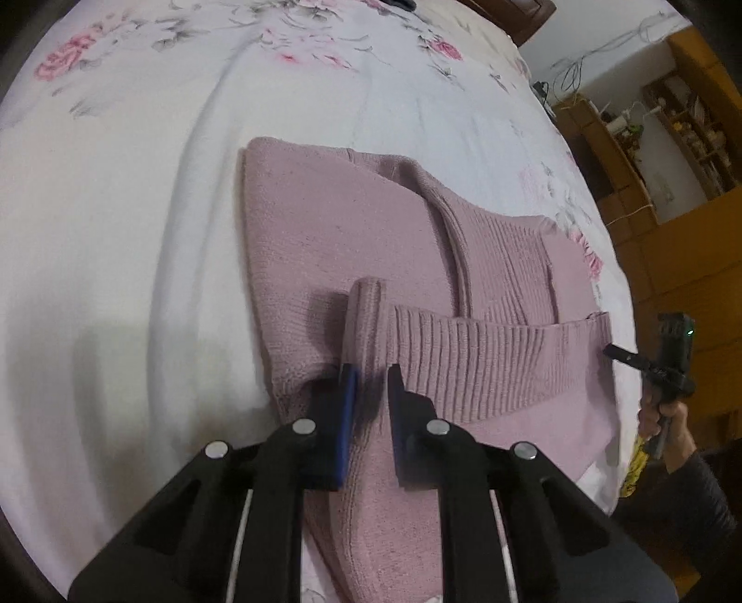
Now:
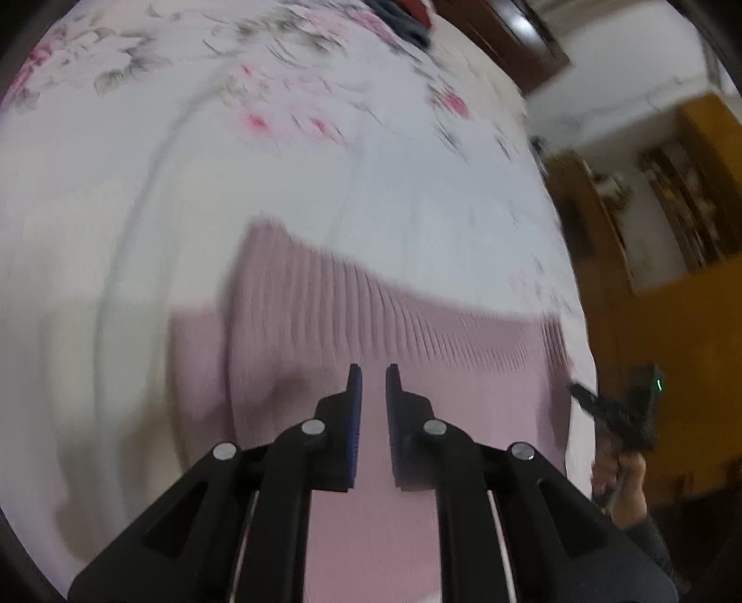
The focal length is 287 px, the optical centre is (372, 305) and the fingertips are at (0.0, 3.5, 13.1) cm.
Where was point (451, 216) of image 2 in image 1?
[453, 121]
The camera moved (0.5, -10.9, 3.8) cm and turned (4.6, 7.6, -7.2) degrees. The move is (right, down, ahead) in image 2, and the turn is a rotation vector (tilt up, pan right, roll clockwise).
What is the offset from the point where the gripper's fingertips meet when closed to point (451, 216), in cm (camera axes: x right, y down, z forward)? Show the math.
In image 1: (453, 121)
Lens distortion: too large to triangulate
Estimated depth ≈ 32.7 cm
Right of the camera ≈ 9.7 cm
Down from the camera ≈ -10.8 cm
From the fingertips = (right, down, depth) - fingertips = (9.7, -10.8, 32.7) - (0.0, 3.5, 13.1) = (9.7, -14.3, 19.6) cm
Between the fingers? no
